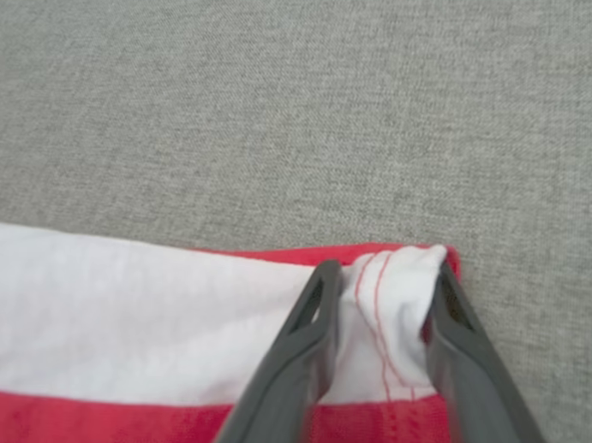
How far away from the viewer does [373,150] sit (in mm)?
114

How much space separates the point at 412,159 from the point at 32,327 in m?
0.108

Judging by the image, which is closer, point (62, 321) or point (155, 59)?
point (62, 321)

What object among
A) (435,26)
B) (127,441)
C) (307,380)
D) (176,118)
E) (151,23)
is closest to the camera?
(307,380)

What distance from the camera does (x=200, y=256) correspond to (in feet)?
0.361

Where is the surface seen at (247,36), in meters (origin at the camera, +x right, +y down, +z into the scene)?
(-0.018, -0.068, 0.157)

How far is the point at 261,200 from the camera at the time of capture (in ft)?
0.397

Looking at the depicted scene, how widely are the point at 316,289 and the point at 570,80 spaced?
88 millimetres

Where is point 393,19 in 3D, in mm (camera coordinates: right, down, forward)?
(32, -68, 134)

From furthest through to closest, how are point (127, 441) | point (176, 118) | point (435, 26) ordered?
point (176, 118) → point (435, 26) → point (127, 441)

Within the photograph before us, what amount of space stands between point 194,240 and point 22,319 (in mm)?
47

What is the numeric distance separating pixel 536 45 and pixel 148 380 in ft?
0.442

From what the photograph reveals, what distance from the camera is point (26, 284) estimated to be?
0.126 meters

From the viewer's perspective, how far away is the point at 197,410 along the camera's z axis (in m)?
0.098

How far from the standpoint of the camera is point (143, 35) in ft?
0.594

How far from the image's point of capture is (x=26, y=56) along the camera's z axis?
0.684ft

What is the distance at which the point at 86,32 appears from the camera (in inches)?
7.82

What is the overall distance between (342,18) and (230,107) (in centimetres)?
5.0

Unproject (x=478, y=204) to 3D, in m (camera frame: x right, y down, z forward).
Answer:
(0.044, -0.004, 0.096)

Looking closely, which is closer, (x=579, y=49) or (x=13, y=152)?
(x=579, y=49)

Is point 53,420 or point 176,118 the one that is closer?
point 53,420

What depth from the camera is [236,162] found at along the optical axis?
5.13 inches

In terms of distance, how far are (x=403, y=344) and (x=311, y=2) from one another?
12.9 cm
